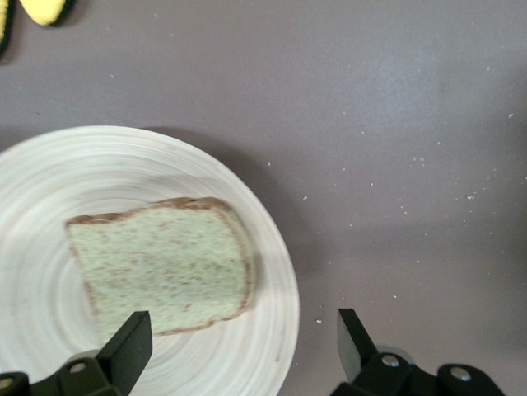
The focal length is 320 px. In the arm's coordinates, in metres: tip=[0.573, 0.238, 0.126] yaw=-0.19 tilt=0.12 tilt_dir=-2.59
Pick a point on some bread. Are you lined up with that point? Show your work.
Bread: pixel (165, 264)
Where the gripper would land: (260, 250)
Error right in the picture ≈ -0.070 m
Error up in the picture ≈ -0.002 m
Picture right, in the arm's axes = (cos(yaw), sin(yaw)) = (cos(-0.19), sin(-0.19)) = (0.982, -0.189)
Picture up, in the arm's axes = (-sin(yaw), cos(yaw)) = (0.189, 0.982)
Move = error right * picture right + error up * picture up = -0.070 * (0.982, -0.189) + (-0.002) * (0.189, 0.982) = (-0.069, 0.011) m
Target = tip + move = (0.573, 0.238) + (-0.069, 0.011) = (0.504, 0.249) m
Distance to move = sqrt((-0.069)^2 + 0.011^2) = 0.070 m
Lined up (within 0.02 m)? 0.070 >= 0.02, so no
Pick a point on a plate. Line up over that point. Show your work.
Plate: pixel (99, 165)
Where the gripper would land: (260, 250)
Error right in the picture ≈ -0.125 m
Error up in the picture ≈ 0.070 m
Picture right, in the arm's axes = (cos(yaw), sin(yaw)) = (cos(-0.19), sin(-0.19)) = (0.982, -0.189)
Picture up, in the arm's axes = (-sin(yaw), cos(yaw)) = (0.189, 0.982)
Move = error right * picture right + error up * picture up = -0.125 * (0.982, -0.189) + 0.070 * (0.189, 0.982) = (-0.110, 0.092) m
Target = tip + move = (0.573, 0.238) + (-0.110, 0.092) = (0.463, 0.330) m
Distance to move = sqrt((-0.110)^2 + 0.092^2) = 0.143 m
Lined up to begin with (within 0.02 m)? 0.143 >= 0.02, so no
